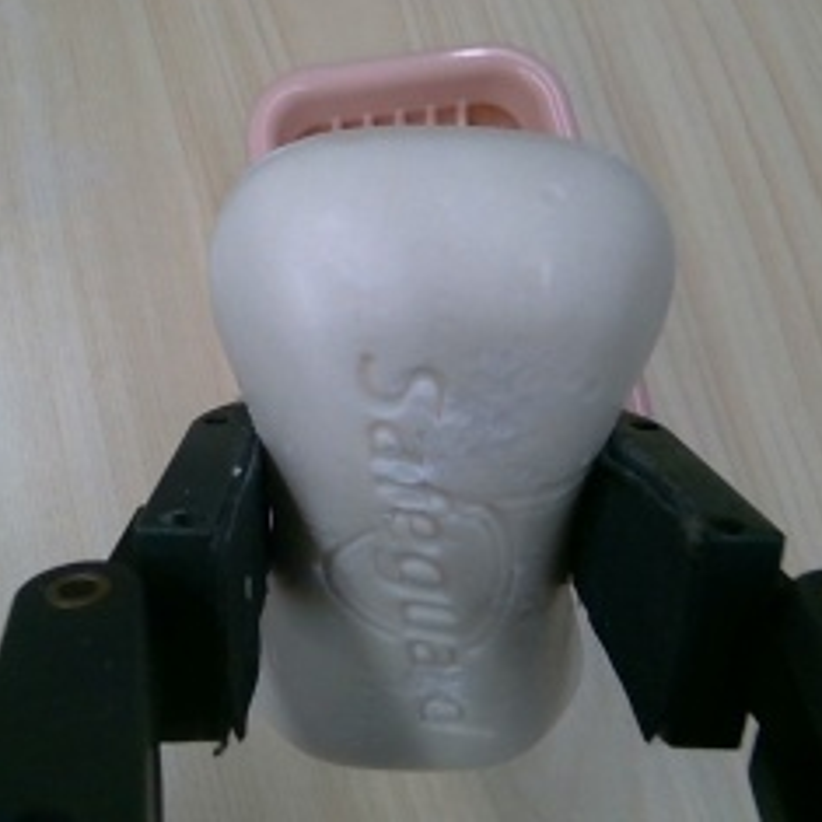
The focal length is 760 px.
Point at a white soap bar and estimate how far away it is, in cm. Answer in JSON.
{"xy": [442, 257], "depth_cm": 7.5}
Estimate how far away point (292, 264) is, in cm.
7.7
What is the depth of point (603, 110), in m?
0.23
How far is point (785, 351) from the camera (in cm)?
21.7
